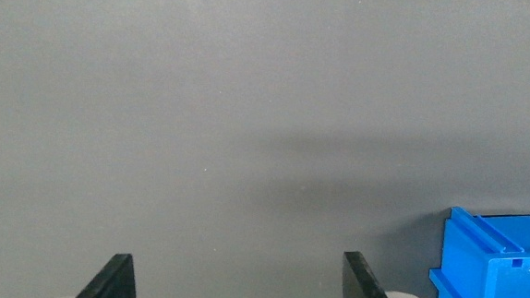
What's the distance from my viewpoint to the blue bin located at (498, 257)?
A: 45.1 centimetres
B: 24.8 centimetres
A
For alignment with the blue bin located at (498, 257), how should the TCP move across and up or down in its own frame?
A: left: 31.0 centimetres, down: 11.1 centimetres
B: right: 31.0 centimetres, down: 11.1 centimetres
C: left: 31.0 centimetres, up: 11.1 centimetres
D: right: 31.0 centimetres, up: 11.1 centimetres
B
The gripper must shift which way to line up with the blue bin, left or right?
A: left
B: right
B
